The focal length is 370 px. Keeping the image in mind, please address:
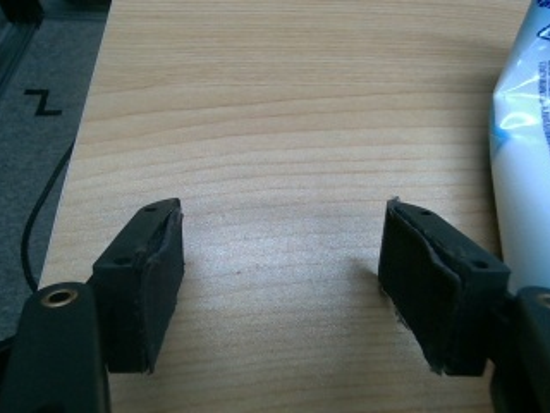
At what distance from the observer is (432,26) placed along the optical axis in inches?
6.92

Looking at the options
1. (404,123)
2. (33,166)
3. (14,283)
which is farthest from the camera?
(33,166)

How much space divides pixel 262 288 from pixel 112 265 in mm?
51

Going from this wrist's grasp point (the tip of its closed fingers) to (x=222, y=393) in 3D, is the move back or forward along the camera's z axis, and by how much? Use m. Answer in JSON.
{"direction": "back", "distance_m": 0.021}

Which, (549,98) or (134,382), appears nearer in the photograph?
(134,382)

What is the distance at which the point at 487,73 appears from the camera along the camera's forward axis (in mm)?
163

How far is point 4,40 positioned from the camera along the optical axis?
1.189 meters

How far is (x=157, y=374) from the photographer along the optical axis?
0.307 ft

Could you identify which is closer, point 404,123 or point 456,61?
point 404,123

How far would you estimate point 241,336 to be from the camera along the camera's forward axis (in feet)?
0.330

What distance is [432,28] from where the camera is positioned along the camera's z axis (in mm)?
175

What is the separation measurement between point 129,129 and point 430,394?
0.124 m

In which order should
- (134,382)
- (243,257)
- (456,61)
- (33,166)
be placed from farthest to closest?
(33,166), (456,61), (243,257), (134,382)

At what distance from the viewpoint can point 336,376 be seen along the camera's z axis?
0.322ft

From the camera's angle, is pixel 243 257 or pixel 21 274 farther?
pixel 21 274

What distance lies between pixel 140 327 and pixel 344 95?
11.7 cm

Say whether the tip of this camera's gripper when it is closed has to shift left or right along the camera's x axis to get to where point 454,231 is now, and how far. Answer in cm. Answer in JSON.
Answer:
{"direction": "right", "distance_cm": 3.7}

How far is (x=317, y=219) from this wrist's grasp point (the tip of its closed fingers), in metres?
0.014

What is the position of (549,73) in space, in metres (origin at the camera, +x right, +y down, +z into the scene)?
(0.086, -0.042, 0.123)

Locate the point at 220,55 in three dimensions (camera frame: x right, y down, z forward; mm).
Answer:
(-23, -63, 155)

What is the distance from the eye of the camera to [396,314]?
10.8cm

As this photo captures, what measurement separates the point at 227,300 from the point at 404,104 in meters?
0.102

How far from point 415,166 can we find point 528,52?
4.9 cm

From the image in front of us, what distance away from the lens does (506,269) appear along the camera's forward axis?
2.71 inches

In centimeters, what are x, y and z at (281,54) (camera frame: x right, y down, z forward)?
(0.2, -6.4, 15.8)

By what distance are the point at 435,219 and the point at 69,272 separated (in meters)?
0.099

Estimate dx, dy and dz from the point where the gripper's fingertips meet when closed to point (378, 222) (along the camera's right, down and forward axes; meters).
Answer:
(0.032, -0.002, 0.008)
